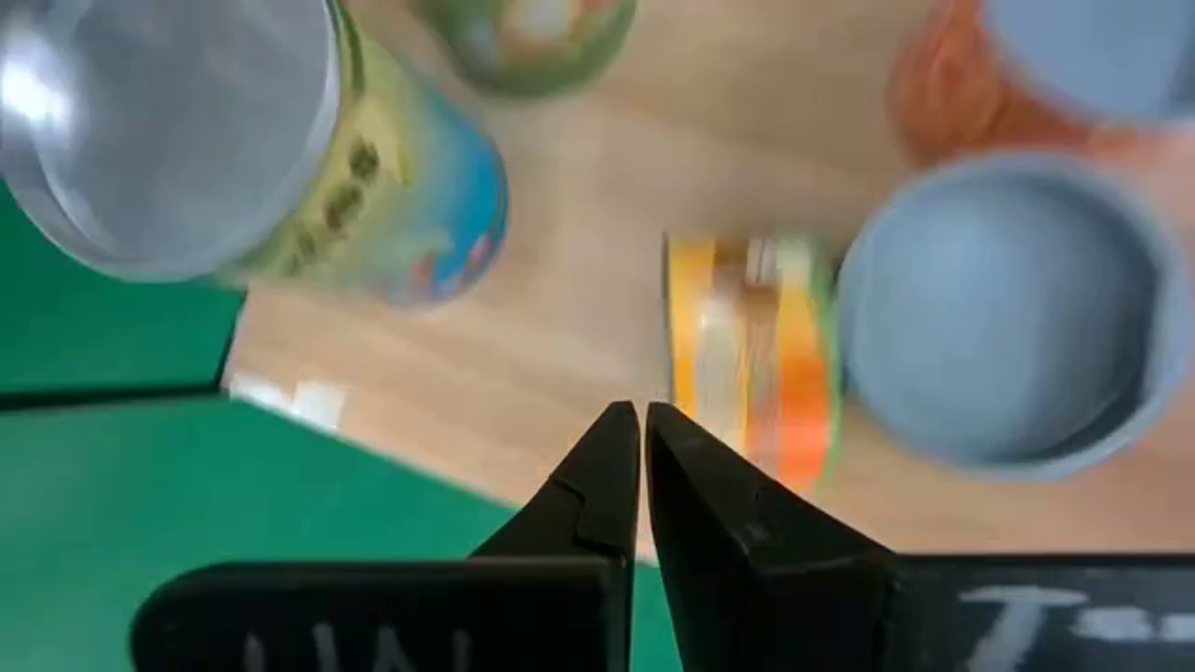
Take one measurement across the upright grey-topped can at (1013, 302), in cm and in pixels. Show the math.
True size ≈ 6.3 cm
Endpoints: (1013, 155), (1013, 476)
Apparent size = 476 - 155 = 321 px
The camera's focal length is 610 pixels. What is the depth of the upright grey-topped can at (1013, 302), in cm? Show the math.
Depth = focal length * true size / apparent size = 610 * 6.3 / 321 = 12.0 cm
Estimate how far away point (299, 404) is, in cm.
20.6
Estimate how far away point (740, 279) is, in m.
0.123
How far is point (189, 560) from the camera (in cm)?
26.0
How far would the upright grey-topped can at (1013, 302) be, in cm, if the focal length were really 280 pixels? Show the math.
Depth = focal length * true size / apparent size = 280 * 6.3 / 321 = 5.5 cm
